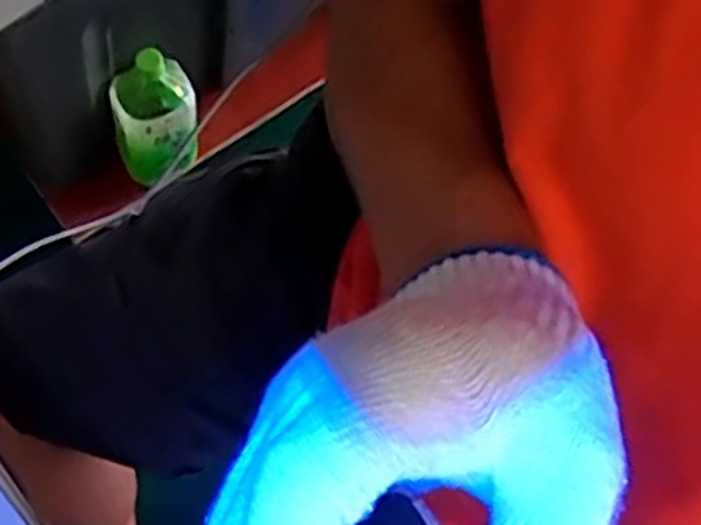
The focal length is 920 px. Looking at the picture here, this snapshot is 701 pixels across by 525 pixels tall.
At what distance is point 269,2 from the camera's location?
1087mm

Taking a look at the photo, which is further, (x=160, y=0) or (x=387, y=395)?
(x=160, y=0)

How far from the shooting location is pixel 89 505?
79.2 centimetres

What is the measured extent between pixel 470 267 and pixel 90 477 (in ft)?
1.874

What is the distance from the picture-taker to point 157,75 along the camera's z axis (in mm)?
1003

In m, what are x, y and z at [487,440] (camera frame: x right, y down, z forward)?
(0.035, 0.047, 0.243)

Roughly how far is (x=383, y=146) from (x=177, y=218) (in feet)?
0.887

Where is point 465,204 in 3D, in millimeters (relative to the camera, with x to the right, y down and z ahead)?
(41, -21, 350)

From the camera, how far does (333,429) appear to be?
0.216m

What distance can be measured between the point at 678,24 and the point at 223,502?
17.4cm

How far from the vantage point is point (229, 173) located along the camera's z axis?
0.655 m

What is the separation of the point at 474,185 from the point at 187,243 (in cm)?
29.9

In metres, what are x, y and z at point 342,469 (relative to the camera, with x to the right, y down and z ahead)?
(-0.002, 0.048, 0.211)

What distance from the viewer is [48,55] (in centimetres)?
88.9

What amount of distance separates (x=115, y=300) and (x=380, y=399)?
405 millimetres

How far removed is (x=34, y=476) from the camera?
0.725 metres

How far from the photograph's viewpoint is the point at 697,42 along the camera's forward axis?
0.256 metres

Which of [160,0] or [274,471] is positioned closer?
[274,471]

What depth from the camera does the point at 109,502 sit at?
817 millimetres

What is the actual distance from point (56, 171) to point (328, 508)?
40.50 inches
